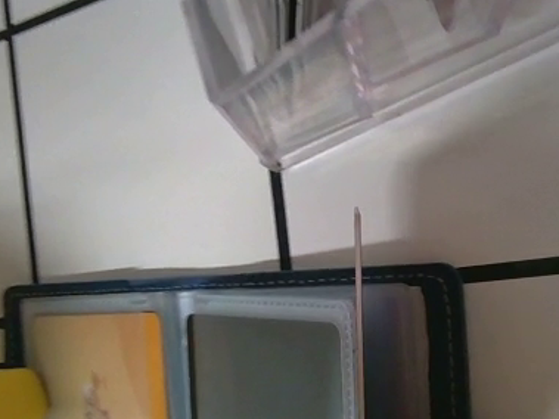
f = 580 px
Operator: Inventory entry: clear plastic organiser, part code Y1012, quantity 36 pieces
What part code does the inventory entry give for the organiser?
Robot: Y1012
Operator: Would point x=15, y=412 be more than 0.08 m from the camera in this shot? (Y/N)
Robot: Y.
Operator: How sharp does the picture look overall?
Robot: slightly soft and blurry
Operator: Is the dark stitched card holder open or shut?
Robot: open
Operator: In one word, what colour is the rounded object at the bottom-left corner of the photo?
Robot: Yellow
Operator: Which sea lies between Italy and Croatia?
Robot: the Adriatic Sea
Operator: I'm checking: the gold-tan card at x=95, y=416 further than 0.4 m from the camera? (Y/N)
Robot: N.
